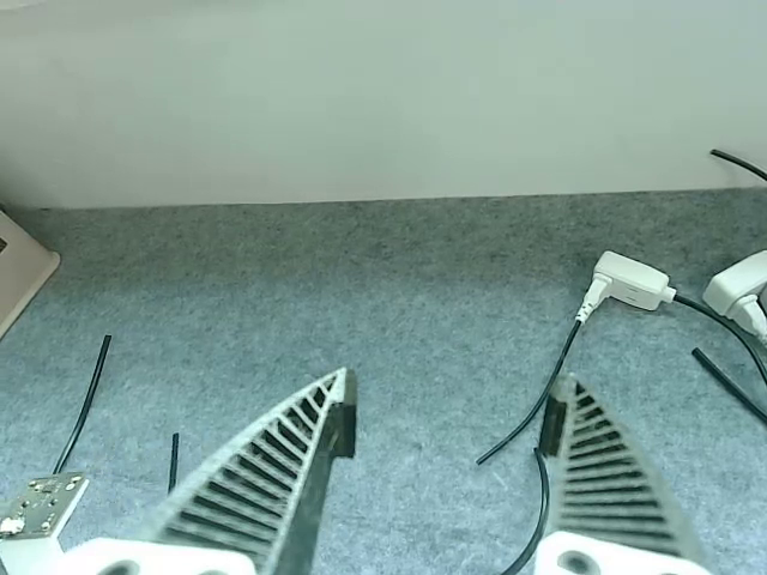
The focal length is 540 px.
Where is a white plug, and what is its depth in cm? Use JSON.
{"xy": [627, 280], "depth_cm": 38.5}
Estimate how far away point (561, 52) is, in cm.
37.1
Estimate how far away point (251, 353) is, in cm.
46.6
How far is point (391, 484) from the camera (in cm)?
37.3
